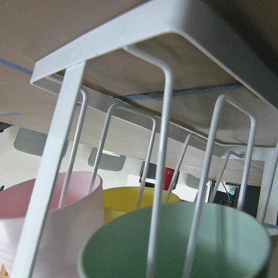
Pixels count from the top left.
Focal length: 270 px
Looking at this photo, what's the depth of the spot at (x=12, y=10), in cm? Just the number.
12.1
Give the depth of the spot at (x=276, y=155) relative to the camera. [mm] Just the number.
190
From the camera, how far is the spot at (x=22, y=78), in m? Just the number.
0.225
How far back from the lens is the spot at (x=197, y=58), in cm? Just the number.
12.5
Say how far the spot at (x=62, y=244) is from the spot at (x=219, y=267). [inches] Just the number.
3.5
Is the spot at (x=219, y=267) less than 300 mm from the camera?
yes
